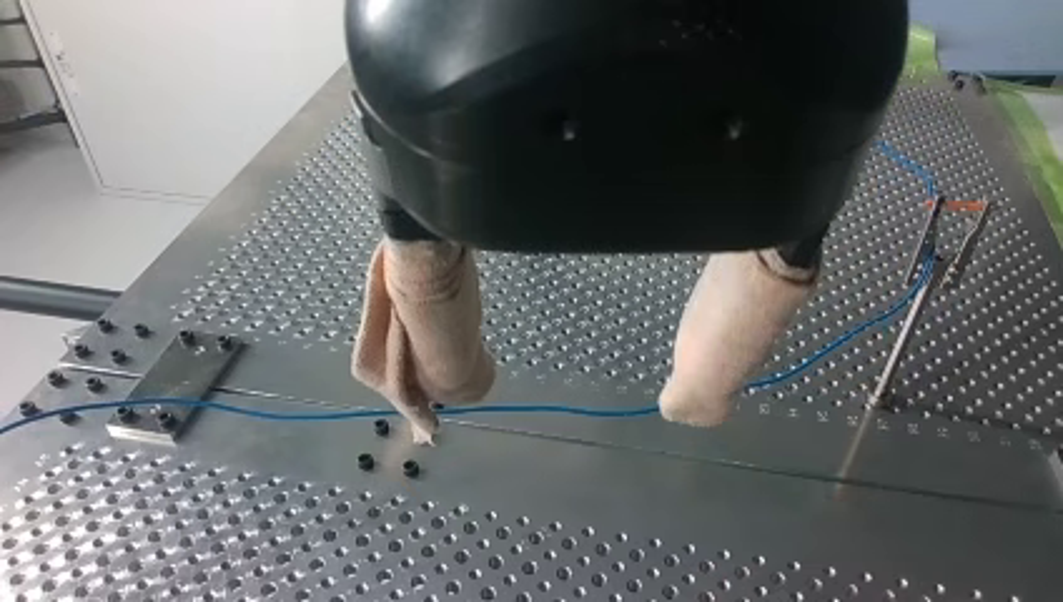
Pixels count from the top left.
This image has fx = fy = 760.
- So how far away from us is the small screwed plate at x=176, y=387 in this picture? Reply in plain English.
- The small screwed plate at x=176, y=387 is at a depth of 53.9 cm.
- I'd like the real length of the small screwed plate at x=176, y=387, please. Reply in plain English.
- Along its longest axis, the small screwed plate at x=176, y=387 measures 10.2 cm.
